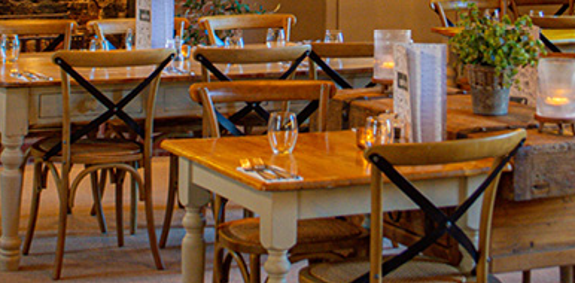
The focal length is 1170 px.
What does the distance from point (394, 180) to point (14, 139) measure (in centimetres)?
239

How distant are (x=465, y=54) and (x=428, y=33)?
619 cm

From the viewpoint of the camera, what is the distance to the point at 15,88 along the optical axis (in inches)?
186

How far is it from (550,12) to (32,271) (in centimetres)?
525

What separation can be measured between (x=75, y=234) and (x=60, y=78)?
2.86 feet

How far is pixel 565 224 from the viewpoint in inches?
129

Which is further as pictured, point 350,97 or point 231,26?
point 231,26

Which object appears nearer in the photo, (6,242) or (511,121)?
(511,121)

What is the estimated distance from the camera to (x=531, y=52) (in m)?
3.56

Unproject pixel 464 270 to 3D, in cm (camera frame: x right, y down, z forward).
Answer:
(47, 34, 307)

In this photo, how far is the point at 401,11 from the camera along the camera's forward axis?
947cm

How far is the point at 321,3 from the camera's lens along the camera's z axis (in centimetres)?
926

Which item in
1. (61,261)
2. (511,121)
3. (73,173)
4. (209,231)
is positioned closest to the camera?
(511,121)

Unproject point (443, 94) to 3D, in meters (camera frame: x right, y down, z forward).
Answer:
(0.44, -0.13, 3.32)

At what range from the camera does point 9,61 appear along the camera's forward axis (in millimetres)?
5384

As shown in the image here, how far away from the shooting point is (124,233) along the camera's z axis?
5463mm

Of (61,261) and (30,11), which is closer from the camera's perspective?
(61,261)

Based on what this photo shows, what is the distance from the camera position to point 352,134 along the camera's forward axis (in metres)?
3.63

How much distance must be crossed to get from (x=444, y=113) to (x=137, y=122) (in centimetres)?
221

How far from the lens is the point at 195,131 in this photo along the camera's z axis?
5600mm

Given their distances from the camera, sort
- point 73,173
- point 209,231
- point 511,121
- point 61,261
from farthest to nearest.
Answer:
point 73,173 → point 209,231 → point 61,261 → point 511,121

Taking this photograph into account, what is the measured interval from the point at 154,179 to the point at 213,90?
2.88 metres

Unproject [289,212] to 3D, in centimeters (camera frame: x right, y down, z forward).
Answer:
(1, 18, 290)
